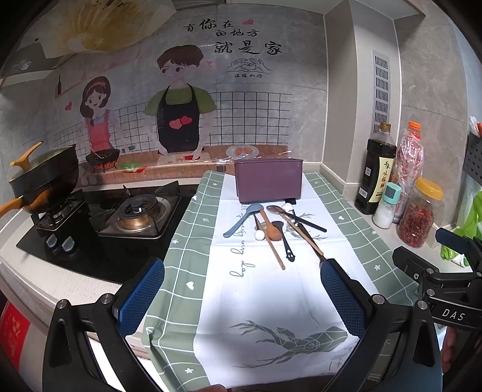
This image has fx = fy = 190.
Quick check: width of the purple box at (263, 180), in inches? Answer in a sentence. Side to side, the width of the purple box at (263, 180) is about 4.7 in.
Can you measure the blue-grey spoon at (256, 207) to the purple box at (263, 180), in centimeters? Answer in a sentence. distance from the blue-grey spoon at (256, 207) to the purple box at (263, 180) is roughly 7.3 cm
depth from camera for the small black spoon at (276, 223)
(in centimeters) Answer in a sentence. The distance from the camera to the small black spoon at (276, 223) is 42.7 cm.
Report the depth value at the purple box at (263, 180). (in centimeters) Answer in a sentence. In this image, the depth of the purple box at (263, 180) is roughly 47.8 cm.
